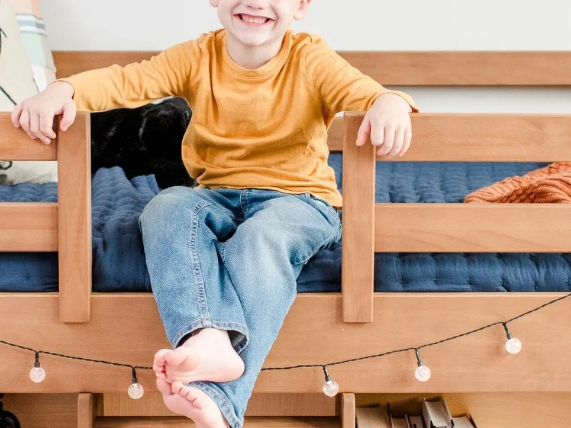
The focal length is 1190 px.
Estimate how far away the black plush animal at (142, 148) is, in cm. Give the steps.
Edges: (90, 122), (189, 122)
Real span ≈ 18.5 cm
Span in pixels = 189 - 90 = 99 px
Depth = focal length × real span / span in pixels = 1190 × 18.5 / 99 = 222.4 cm
